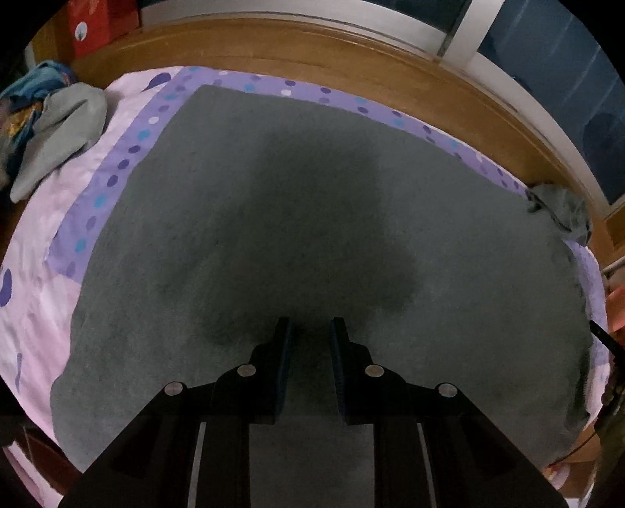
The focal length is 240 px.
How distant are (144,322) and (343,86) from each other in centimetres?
30.6

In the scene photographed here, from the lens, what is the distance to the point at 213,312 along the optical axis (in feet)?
0.385

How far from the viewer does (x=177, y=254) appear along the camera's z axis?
0.405ft

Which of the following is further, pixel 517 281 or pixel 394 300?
pixel 517 281

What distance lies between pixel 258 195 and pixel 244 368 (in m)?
0.106

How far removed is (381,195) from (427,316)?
91 millimetres

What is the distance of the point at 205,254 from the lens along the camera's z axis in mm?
127

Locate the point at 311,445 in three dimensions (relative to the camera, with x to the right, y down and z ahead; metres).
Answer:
(0.001, 0.097, 0.103)

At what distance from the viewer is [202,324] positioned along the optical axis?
114mm

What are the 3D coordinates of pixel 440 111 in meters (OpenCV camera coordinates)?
(0.167, -0.196, 0.231)

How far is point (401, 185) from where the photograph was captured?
0.575 feet

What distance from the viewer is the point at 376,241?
15.1cm

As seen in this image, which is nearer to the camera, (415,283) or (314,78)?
(415,283)

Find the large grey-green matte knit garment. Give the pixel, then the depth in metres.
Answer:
(313, 219), 0.148 metres

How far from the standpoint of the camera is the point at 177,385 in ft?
0.229

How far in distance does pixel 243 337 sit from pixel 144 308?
0.059 m

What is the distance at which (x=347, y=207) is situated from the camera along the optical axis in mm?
157

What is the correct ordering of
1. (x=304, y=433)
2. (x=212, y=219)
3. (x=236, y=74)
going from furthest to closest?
(x=236, y=74), (x=212, y=219), (x=304, y=433)
